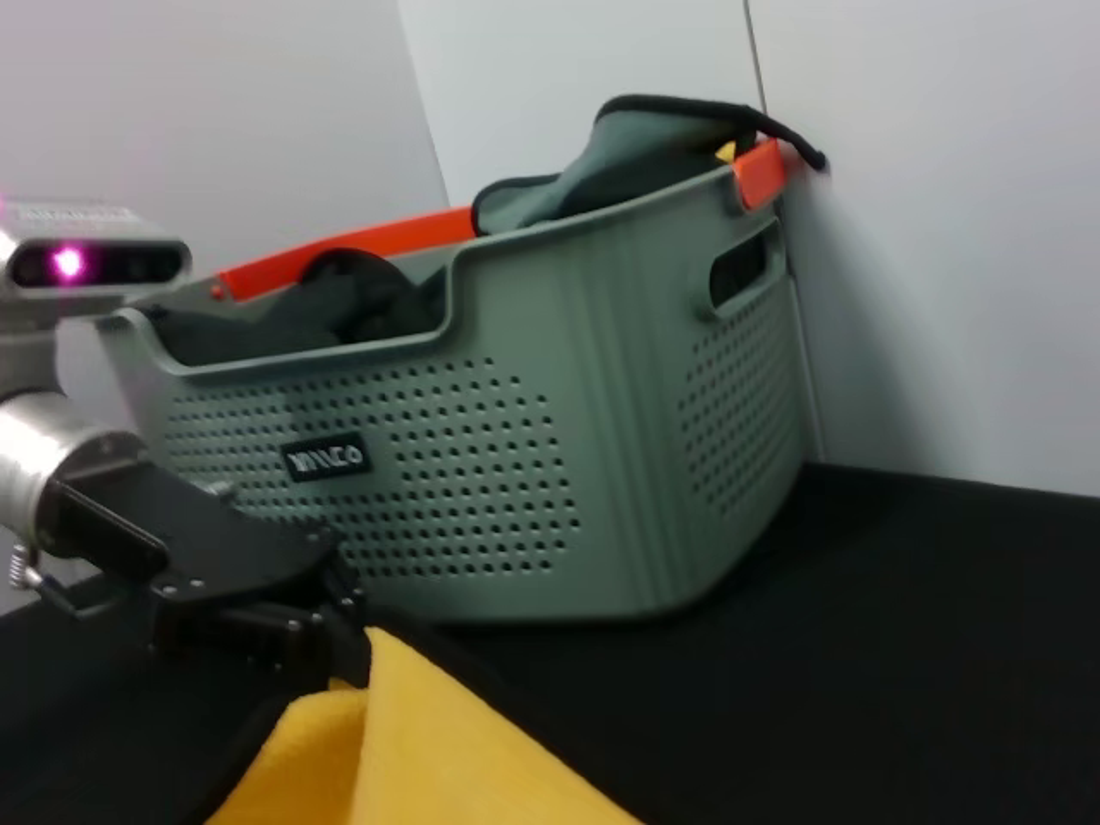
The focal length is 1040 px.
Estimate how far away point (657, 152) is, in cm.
54.1
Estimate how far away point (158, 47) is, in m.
0.772
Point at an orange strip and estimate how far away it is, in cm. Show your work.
Pixel: (762, 172)
Endpoints: (754, 148), (768, 201)
Apparent size = √((768 − 754)² + (201 − 148)²) = 55 px
True size ≈ 2.7 cm
Depth = focal length × true size ÷ apparent size = 1040 × 2.7 ÷ 55 = 51.1 cm
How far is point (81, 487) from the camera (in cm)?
41.5
